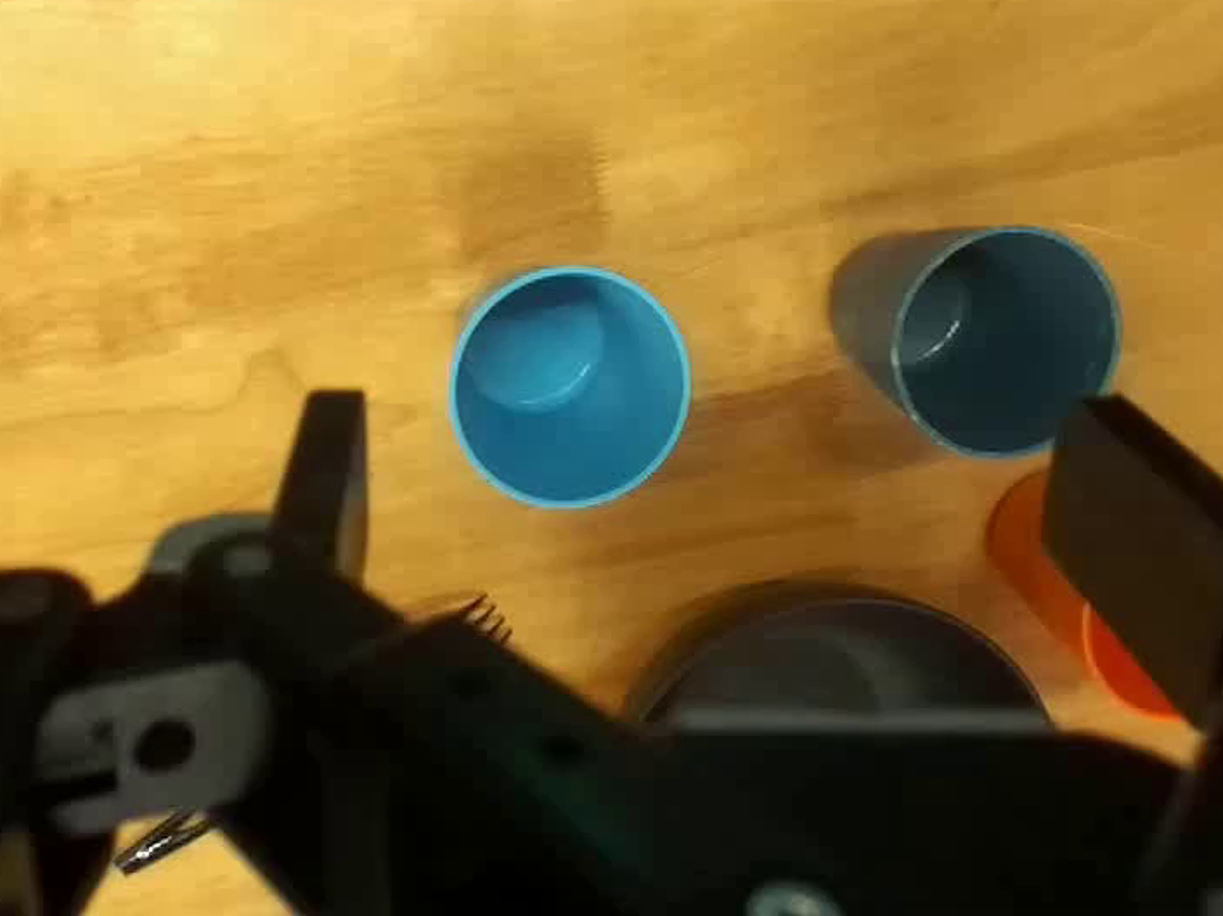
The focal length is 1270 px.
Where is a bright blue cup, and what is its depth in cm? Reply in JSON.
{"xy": [570, 364], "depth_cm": 48.5}
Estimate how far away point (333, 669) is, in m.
0.093
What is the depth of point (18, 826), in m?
0.085
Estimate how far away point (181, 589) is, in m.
0.114
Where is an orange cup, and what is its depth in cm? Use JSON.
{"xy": [1009, 554], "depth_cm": 49.7}
